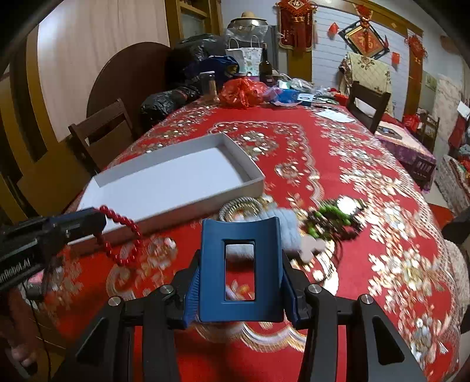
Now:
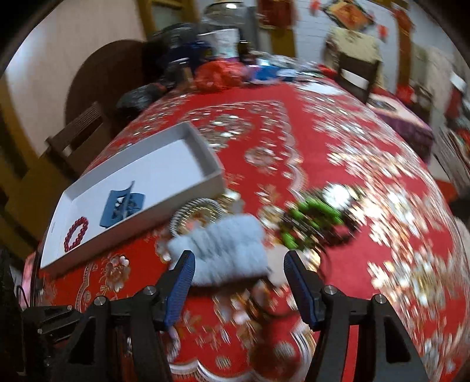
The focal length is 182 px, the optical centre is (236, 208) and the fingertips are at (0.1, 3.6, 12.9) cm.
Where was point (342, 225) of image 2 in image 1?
[350, 226]
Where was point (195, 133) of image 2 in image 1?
[232, 144]
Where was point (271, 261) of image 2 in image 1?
[302, 245]
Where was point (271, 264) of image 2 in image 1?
[302, 247]
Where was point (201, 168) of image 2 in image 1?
[239, 174]
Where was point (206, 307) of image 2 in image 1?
[252, 278]
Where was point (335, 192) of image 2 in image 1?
[345, 203]
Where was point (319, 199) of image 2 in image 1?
[334, 206]
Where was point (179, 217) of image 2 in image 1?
[226, 210]
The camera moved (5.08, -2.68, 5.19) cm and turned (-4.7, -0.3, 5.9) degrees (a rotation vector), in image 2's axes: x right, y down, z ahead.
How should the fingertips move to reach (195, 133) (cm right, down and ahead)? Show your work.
Same point in image 1: (232, 144)
Lens distortion: too large to triangulate
Estimated depth ≈ 29.8 cm
Right of the camera ≈ -7.3 cm
Down from the camera ≈ -13.4 cm
Offset = (right, down, depth) - fingertips = (-7.3, -13.4, 29.8) - (0.1, 3.6, 12.9) = (-7.4, -17.0, 16.9) cm
Is that point where the fingertips would close? no
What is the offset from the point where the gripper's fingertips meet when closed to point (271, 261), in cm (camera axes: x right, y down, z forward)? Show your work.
Same point in image 1: (302, 245)
Lens distortion: small
With the camera's turn undone = (302, 245) rotated by (4.7, 0.3, -5.9) degrees = (305, 223)
Shift in y = 223 - 261 = -38 px
Pixels from centre = 223 - 208 = 15 px
Depth = (focal length · move down - pixels from centre · move ahead) / shift = (182 · (-2.68) - 15 · 5.19) / (-38) = (-487.76 - 77.85) / (-38) = -565.61 / (-38) = 14.9 cm
Right of the camera ≈ 3.0 cm
Down from the camera ≈ 4.5 cm
Offset = (right, down, depth) - fingertips = (3.0, 4.5, 14.9) - (0.1, 3.6, 12.9) = (2.9, 0.9, 2.0) cm
Is that point where the fingertips would close? no
